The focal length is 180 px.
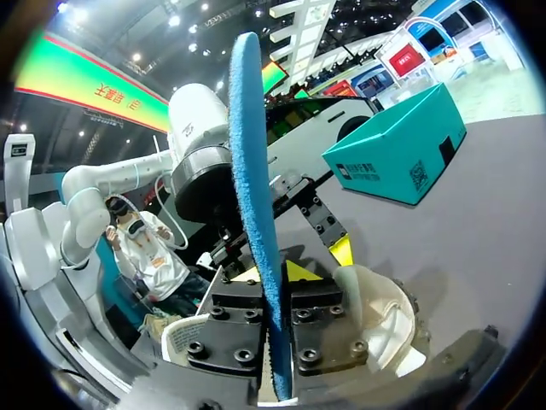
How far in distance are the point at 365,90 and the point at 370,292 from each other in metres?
7.89

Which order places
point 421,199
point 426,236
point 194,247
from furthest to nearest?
point 194,247 → point 421,199 → point 426,236

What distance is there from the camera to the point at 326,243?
0.455ft

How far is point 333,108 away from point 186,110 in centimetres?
268.7

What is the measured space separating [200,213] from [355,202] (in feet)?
1.32

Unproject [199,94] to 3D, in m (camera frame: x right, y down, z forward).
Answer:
(-0.121, -0.159, 0.230)

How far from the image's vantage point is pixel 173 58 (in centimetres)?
370.8

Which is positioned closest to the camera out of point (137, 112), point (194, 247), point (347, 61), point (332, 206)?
point (332, 206)

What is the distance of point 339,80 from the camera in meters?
6.14

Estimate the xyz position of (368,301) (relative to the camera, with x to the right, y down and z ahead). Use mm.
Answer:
(49, 56, 76)

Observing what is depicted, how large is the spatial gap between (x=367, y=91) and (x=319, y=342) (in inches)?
312.26

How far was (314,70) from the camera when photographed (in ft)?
20.27

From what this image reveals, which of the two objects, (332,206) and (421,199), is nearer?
(421,199)

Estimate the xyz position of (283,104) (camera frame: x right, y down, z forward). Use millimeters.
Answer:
(95, -1343, 2401)

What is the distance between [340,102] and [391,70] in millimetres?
5434

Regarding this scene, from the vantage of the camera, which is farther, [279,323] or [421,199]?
[421,199]

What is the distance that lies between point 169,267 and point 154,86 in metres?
6.01

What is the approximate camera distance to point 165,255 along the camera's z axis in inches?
42.49

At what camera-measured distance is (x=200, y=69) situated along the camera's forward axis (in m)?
4.63

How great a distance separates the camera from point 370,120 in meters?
0.58

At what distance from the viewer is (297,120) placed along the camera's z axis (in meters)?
2.50

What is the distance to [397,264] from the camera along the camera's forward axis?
0.625 ft

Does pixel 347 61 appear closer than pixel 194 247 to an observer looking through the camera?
No
